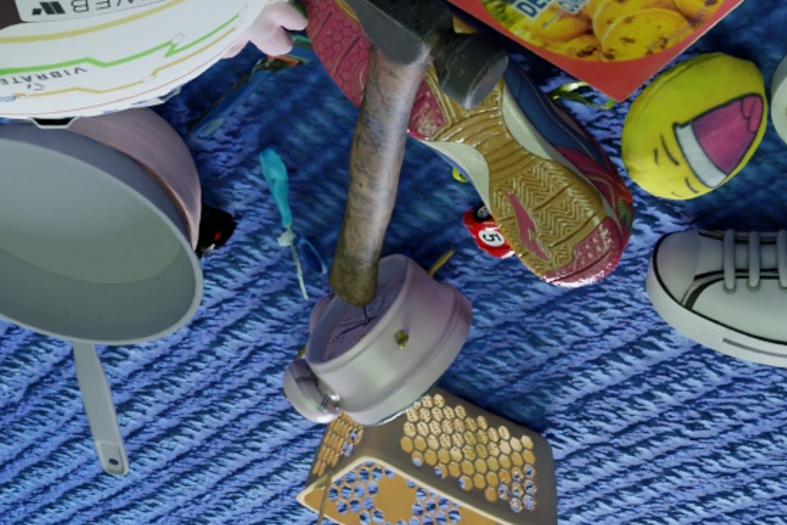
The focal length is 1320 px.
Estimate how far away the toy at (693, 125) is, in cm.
74.2
